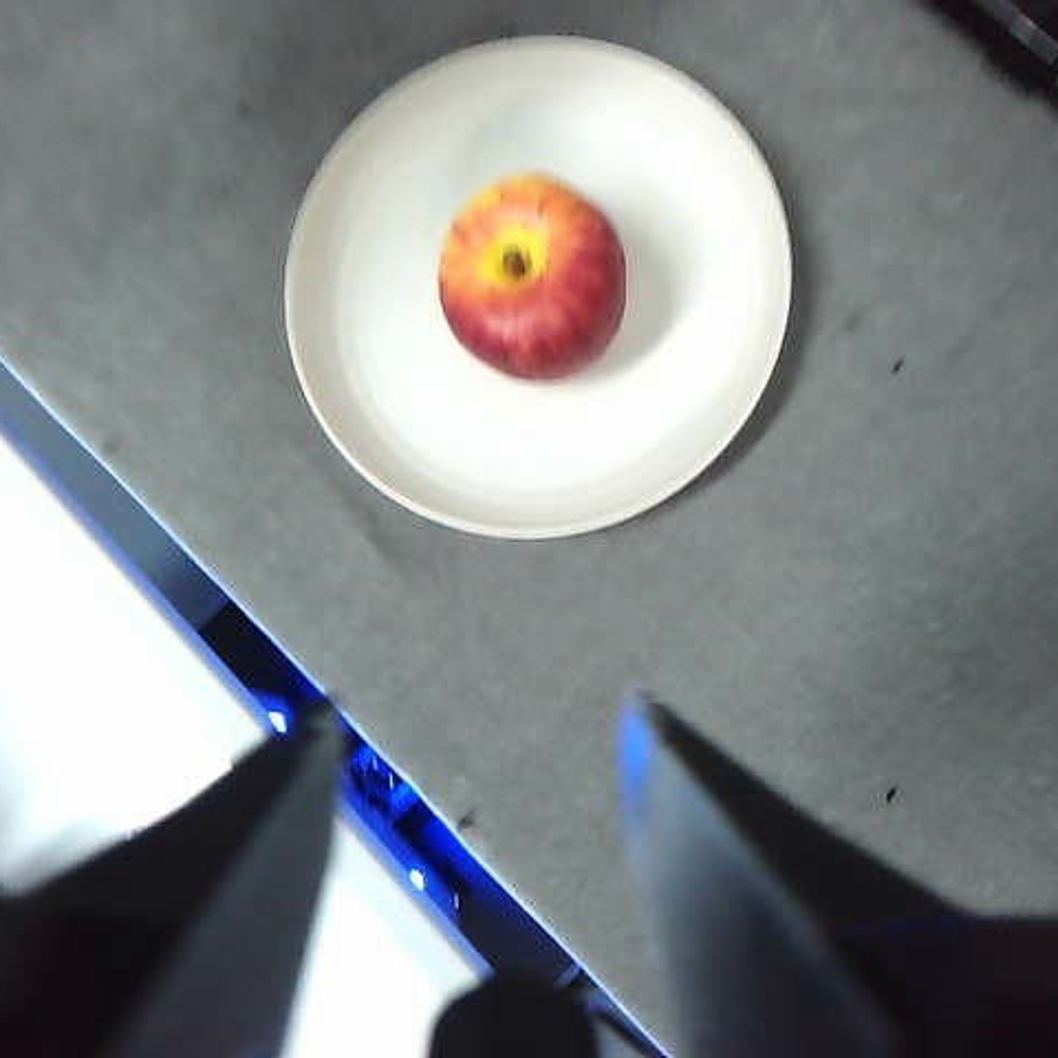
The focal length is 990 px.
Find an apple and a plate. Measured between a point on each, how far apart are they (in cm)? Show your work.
Apple: at (534, 258), depth ~ 35.5 cm
Plate: at (494, 452), depth ~ 40.6 cm
Difference in the image plane ~ 6.7 cm
Depth difference = 40.6 - 35.5 = 5.1 cm
Straight-line distance = sqrt(difference in the image plane**2 + depth difference**2) = sqrt(6.7**2 + 5.1**2) = 8.4 cm
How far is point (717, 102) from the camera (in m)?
0.419
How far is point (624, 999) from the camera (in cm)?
37.7
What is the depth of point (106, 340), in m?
0.435
